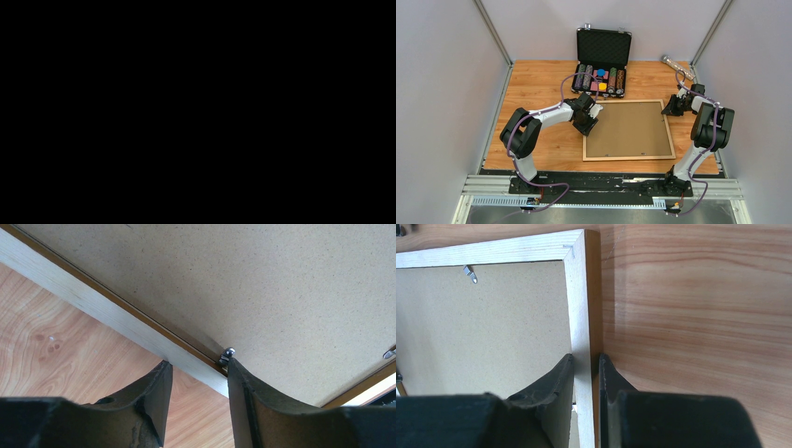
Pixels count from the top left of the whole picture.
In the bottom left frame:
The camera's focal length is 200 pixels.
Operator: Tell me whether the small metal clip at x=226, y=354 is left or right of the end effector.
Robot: Right.
